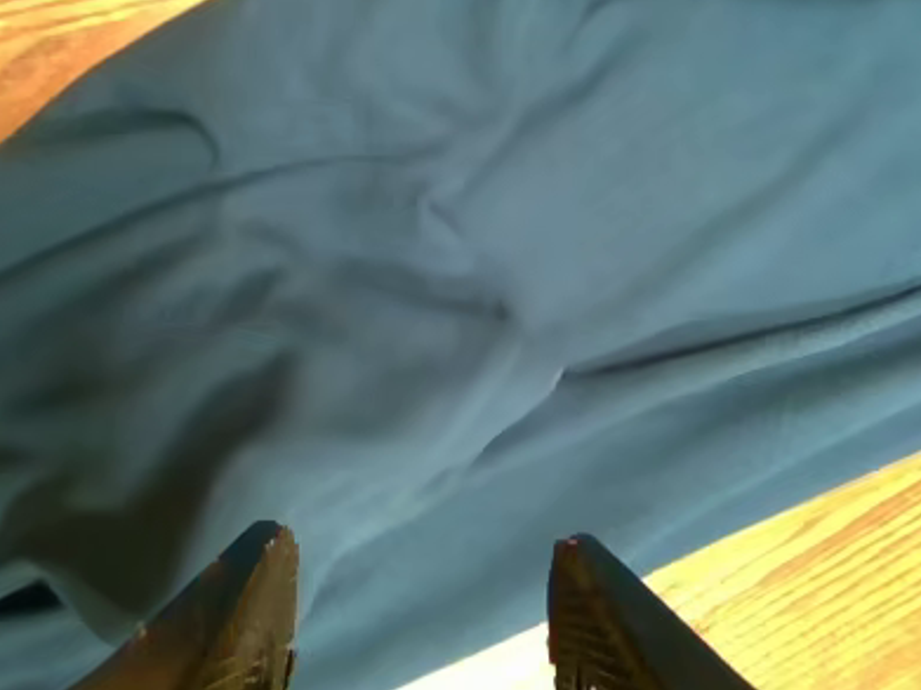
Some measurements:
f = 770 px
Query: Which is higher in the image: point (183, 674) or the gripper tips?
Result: the gripper tips
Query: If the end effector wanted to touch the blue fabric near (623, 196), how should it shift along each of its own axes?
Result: 7.4 cm to the right / 2.5 cm down / 21.0 cm forward
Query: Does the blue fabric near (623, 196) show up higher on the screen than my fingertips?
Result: yes
